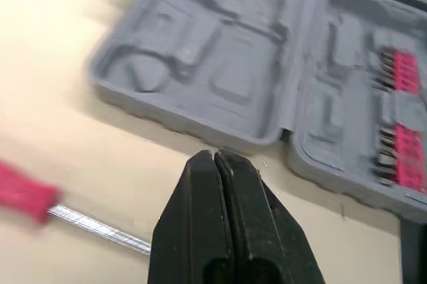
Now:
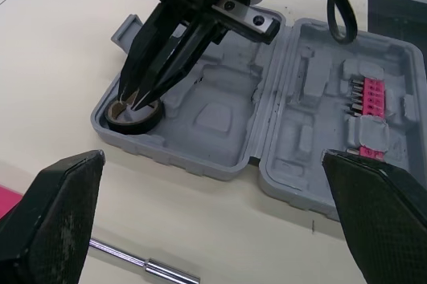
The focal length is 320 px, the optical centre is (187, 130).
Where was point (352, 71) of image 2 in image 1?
[383, 41]
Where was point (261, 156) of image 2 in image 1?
[294, 127]
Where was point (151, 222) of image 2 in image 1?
[162, 200]
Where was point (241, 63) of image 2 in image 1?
[261, 22]
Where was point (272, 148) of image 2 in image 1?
[306, 119]
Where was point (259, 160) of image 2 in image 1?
[291, 132]
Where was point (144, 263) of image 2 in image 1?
hidden
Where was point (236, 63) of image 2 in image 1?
[256, 21]
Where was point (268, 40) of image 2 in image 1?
moved
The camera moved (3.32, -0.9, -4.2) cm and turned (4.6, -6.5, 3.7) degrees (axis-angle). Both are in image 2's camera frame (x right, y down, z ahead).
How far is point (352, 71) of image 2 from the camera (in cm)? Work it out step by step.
In image 1: (383, 41)
Lens distortion: small
Without the rotation = (383, 41) rotated by (-4.6, 6.5, -3.7) degrees = (426, 48)
Shift in x = 426 - 352 = 74 px
Pixels from centre = 426 - 187 = 239 px
Depth = (focal length * move right - pixels from centre * move ahead) / shift = (320 * 3.32 - 239 * (-4.2)) / 74 = (1062.4 - (-1003.8)) / 74 = 2066.2 / 74 = 27.9 cm
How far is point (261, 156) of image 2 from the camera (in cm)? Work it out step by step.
In image 1: (294, 127)
Lens distortion: small
Without the rotation = (294, 127) rotated by (-4.6, 6.5, -3.7) degrees = (337, 145)
Shift in x = 337 - 261 = 76 px
Pixels from centre = 337 - 187 = 150 px
Depth = (focal length * move right - pixels from centre * move ahead) / shift = (320 * 3.32 - 150 * (-4.2)) / 76 = (1062.4 - (-630)) / 76 = 1692.4 / 76 = 22.3 cm
